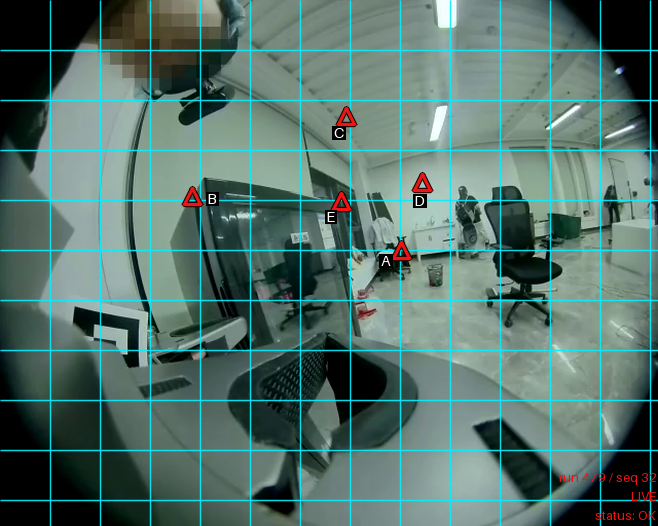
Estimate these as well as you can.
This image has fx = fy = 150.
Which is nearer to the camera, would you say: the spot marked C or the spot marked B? The spot marked B
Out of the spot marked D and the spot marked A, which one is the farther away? The spot marked D
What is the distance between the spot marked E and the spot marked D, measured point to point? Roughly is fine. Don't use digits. Eight feet
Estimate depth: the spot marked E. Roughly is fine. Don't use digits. Nine feet
